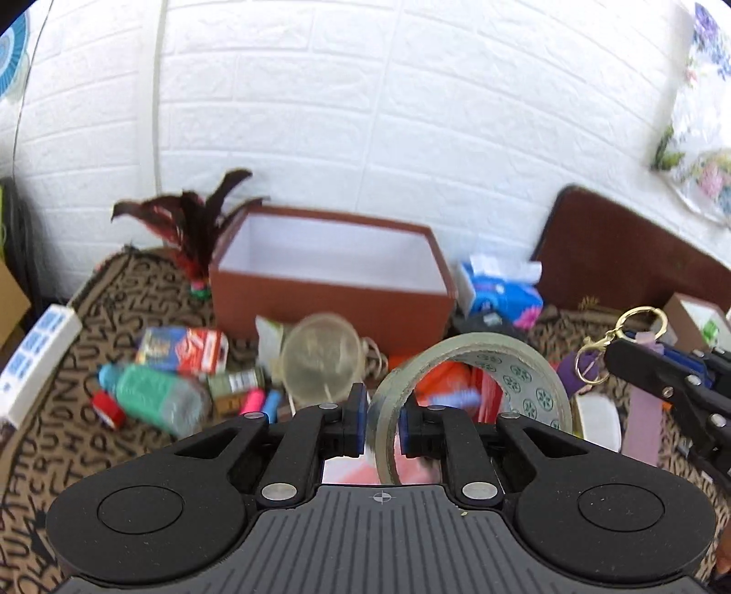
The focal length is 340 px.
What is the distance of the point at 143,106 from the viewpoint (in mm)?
338

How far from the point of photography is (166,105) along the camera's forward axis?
354 mm

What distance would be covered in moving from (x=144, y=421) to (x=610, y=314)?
850 mm

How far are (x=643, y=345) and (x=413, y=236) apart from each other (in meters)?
0.433

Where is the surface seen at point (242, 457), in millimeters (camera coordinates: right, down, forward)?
(-34, 36, 74)

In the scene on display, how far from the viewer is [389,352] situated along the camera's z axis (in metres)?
0.429

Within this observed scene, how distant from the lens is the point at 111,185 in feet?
1.356

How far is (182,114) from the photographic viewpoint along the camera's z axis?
0.369 meters

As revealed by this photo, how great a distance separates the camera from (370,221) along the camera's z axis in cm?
51.1

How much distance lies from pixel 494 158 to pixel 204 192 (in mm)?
442

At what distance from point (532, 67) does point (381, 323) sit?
41.9 cm

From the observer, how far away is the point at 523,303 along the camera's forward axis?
1.678ft

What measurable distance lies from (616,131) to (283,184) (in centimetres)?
55.0

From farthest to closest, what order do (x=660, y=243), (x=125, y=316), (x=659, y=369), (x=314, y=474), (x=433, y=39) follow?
(x=660, y=243), (x=125, y=316), (x=433, y=39), (x=659, y=369), (x=314, y=474)

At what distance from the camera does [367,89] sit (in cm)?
38.2

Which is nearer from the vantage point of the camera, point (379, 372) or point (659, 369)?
point (659, 369)

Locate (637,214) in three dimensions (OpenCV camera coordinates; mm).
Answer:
(486, -182, 490)

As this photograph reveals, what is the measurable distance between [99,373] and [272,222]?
332 millimetres

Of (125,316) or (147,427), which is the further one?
(125,316)

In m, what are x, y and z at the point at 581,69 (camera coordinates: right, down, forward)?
(0.303, -0.362, 0.347)

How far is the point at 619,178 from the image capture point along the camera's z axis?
0.464 m

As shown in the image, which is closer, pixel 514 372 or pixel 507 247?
pixel 514 372

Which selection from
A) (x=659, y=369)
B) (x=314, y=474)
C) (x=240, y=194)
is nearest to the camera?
(x=314, y=474)
